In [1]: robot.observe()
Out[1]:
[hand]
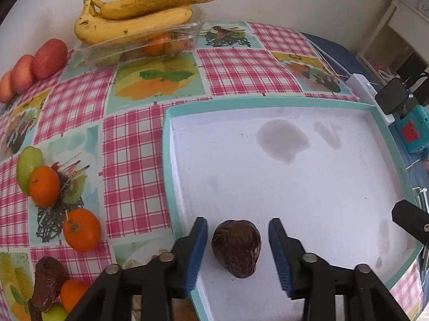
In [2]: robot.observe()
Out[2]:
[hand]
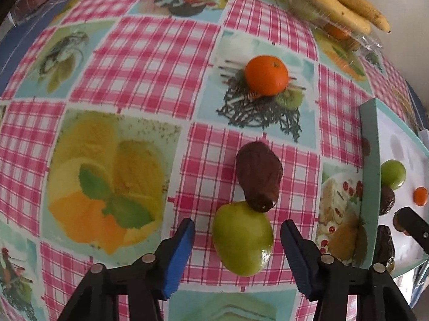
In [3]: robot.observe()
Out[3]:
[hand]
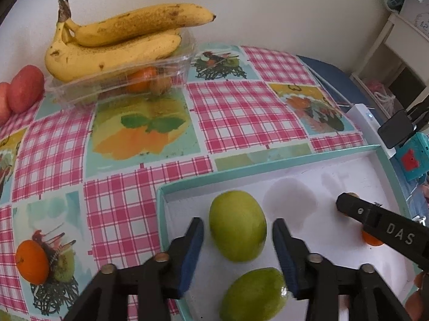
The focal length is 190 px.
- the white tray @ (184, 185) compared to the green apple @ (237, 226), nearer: green apple
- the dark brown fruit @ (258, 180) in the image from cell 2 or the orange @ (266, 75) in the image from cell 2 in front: dark brown fruit
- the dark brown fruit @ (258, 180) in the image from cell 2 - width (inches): 1.2
